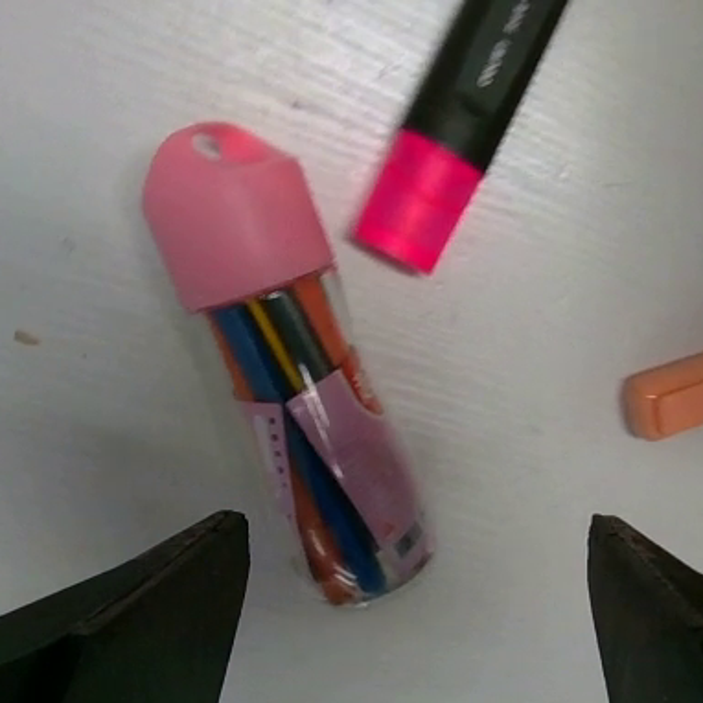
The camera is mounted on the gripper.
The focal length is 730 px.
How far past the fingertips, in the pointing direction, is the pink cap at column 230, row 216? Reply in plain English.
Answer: The forward distance from the fingertips along the tool axis to the pink cap at column 230, row 216 is 6.9 centimetres.
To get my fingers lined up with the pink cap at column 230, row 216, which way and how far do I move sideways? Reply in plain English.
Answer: The lateral move that lines the hand up with the pink cap at column 230, row 216 is 4.5 centimetres left.
